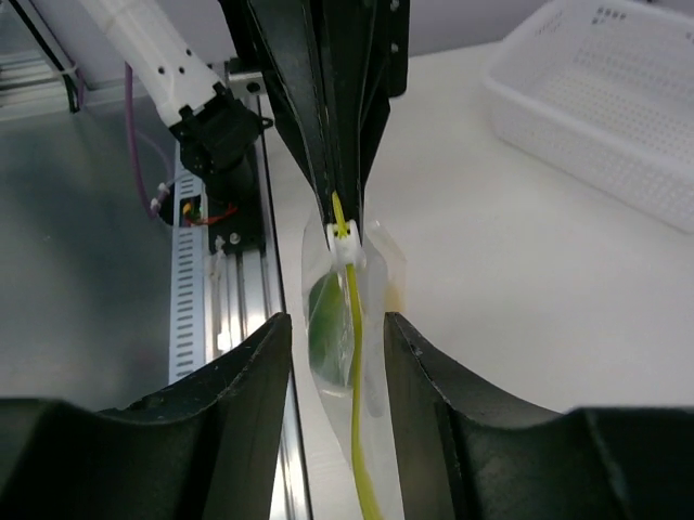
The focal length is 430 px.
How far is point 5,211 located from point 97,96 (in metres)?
0.249

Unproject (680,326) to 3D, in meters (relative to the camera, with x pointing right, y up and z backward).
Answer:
(0.347, -0.066, -0.437)

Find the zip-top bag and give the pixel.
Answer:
[374, 284]

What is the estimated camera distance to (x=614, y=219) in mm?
511

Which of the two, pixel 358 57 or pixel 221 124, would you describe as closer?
pixel 358 57

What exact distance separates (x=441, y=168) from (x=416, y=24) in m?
0.331

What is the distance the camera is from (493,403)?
0.244 ft

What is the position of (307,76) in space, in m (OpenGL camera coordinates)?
(-0.013, 0.060, -0.134)

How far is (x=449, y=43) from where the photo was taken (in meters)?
0.776

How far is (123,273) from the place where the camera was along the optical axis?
0.524m

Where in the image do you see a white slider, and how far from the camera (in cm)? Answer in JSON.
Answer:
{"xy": [344, 242], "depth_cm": 14.2}

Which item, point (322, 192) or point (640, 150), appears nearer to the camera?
point (322, 192)

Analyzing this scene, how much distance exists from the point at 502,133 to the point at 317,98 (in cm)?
50.5

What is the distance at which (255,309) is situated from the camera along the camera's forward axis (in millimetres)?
485

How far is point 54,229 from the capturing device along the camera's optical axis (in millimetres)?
569

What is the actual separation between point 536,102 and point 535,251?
171 mm

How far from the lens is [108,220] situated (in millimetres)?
571

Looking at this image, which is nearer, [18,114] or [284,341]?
[284,341]

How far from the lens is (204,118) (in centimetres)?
44.3
